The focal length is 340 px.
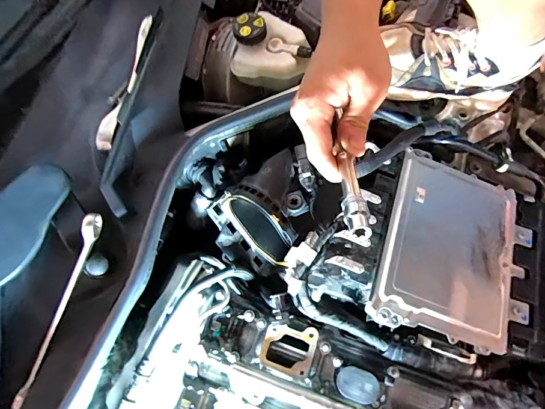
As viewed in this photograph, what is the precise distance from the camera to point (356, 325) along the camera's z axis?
425 mm

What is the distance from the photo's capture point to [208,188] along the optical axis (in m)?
0.491

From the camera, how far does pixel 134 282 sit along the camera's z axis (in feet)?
1.245

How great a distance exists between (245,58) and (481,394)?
0.569 m

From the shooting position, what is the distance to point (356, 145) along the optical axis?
25.7 centimetres

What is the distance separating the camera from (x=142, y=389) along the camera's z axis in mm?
441

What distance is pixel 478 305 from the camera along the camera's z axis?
39.8cm

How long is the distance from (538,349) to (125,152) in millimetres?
551

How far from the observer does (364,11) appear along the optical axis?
0.255 meters

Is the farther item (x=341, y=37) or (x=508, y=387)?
(x=508, y=387)

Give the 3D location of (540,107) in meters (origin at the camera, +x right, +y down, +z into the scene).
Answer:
(0.451, -0.163, 0.542)

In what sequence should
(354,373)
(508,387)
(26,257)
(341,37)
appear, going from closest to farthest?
(341,37), (26,257), (354,373), (508,387)

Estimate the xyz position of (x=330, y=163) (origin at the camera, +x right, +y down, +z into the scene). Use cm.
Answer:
(4.5, -3.2, 26.0)

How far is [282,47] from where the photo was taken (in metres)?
0.504

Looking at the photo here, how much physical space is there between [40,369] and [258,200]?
11.31 inches

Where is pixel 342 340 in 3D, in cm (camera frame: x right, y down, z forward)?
(10.0, 19.1, 48.6)

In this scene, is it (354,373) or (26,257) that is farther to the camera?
(354,373)

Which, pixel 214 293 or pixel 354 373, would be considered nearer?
pixel 354 373

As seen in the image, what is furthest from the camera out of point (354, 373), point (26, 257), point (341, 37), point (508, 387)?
point (508, 387)

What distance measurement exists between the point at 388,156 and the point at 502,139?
230 millimetres

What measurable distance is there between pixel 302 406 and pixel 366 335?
111 millimetres

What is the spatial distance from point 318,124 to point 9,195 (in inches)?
12.90

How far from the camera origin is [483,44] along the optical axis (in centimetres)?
38.6
